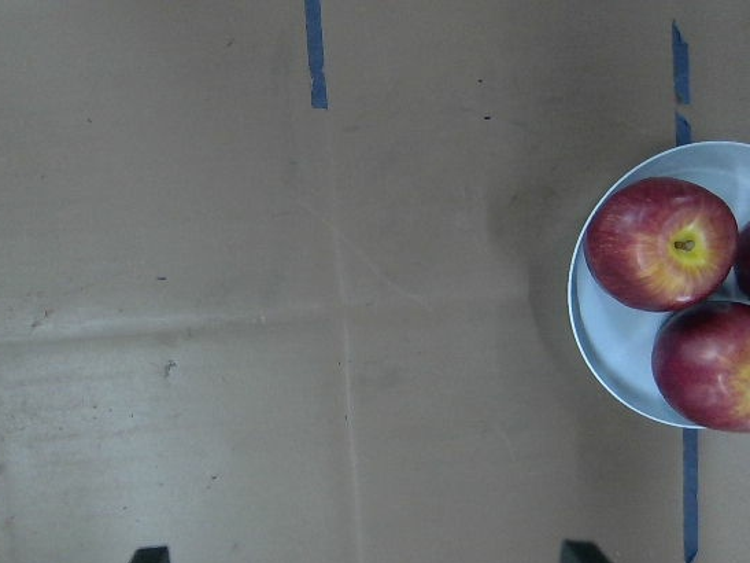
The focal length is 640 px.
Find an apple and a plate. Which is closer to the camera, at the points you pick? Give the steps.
Apple: pixel (660, 246), depth ≈ 35.1 cm
Plate: pixel (614, 335), depth ≈ 41.7 cm
Comparison: 35.1 < 41.7
Closer to the camera: apple
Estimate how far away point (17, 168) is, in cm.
42.1
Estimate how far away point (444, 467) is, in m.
0.436
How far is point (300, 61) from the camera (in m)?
0.413
